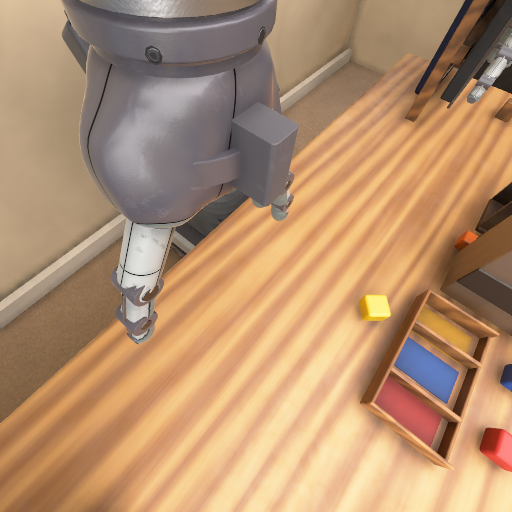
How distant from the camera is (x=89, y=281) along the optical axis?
1.295 m

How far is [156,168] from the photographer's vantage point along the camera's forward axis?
0.088 m

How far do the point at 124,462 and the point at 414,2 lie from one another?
2914 mm

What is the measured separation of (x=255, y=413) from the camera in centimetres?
42.1

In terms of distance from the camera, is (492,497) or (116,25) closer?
(116,25)

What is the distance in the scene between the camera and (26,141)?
0.905 m

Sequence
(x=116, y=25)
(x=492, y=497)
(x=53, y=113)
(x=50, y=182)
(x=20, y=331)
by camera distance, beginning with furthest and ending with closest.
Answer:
1. (x=20, y=331)
2. (x=50, y=182)
3. (x=53, y=113)
4. (x=492, y=497)
5. (x=116, y=25)

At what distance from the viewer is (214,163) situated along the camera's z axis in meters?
0.094

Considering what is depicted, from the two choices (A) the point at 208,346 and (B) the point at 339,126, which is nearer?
(A) the point at 208,346

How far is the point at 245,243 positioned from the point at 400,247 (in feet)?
1.108

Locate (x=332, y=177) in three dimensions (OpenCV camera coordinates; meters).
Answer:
(0.193, -0.198, 0.673)

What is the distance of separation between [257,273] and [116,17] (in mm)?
485

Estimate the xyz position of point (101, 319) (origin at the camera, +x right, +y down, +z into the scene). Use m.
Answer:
(-0.700, 0.288, 1.212)

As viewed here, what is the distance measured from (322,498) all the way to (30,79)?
1.261 metres

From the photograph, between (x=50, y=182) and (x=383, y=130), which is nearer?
(x=383, y=130)

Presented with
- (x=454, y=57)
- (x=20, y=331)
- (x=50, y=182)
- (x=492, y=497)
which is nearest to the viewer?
(x=492, y=497)

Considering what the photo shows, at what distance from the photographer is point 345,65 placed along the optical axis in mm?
2373

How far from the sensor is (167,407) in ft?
1.373

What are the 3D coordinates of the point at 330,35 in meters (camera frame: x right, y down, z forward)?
(0.569, -1.683, 2.043)

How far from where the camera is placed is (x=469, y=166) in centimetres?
71.9

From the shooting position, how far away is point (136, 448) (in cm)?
39.2

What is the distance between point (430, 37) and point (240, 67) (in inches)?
109.34
